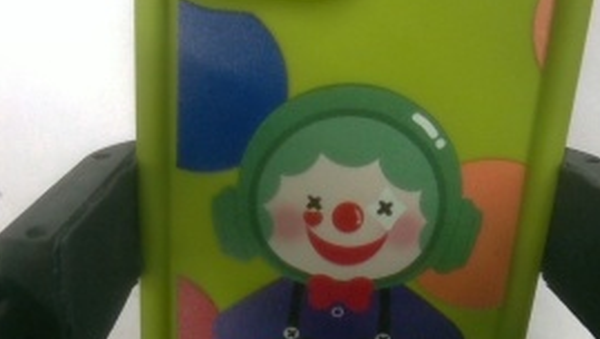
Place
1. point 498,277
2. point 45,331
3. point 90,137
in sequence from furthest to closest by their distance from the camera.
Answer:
1. point 90,137
2. point 498,277
3. point 45,331

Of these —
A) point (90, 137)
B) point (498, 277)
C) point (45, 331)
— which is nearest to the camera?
point (45, 331)

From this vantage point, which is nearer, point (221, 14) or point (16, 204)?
point (221, 14)

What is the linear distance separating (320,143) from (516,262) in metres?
0.038

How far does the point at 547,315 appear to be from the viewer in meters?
0.142

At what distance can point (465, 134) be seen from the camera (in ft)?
0.244

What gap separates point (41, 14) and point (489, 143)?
14.4cm

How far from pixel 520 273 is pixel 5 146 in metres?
0.149

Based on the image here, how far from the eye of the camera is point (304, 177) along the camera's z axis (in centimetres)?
7.6

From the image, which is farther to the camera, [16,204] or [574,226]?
[16,204]

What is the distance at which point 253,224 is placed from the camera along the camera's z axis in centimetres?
7.9

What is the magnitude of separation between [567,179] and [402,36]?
0.115 feet

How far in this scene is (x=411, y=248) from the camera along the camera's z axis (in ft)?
0.262

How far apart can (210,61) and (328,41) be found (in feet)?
0.058

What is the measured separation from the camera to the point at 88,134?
149 mm

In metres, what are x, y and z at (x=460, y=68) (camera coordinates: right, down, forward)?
(0.024, -0.015, 0.072)

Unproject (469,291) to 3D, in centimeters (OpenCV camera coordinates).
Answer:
(2.8, 2.0, 8.3)

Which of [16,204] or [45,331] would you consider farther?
[16,204]

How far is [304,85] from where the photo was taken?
72 millimetres

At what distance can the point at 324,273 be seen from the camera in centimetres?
8.1

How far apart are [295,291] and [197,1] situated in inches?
1.92

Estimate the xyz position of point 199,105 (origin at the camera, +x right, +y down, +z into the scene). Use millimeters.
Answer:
(-15, -10, 73)

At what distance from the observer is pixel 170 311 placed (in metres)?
0.085
